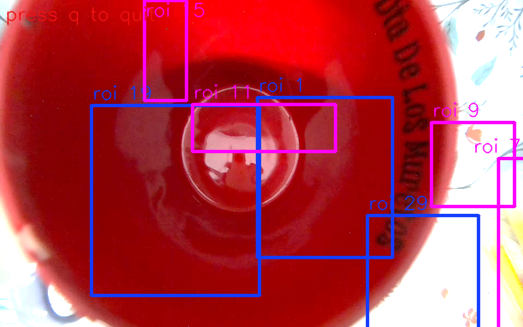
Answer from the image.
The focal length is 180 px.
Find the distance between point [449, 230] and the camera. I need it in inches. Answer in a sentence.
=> From where the picture was taken, point [449, 230] is about 6.2 inches away.
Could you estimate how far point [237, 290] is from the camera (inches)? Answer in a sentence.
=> The camera sees point [237, 290] at a depth of 2.7 inches.
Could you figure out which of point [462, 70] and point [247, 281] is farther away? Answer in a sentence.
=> Between point [462, 70] and point [247, 281], the one lying at greater depth is point [462, 70].
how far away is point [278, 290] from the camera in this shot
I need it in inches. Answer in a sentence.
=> Relative to the camera, point [278, 290] sits at a depth of 2.6 inches.
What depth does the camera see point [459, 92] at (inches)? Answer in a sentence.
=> Point [459, 92] sits 6.1 inches from the camera.
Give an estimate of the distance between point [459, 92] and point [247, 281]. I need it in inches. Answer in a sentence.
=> The straight-line distance between point [459, 92] and point [247, 281] is 8.7 inches.
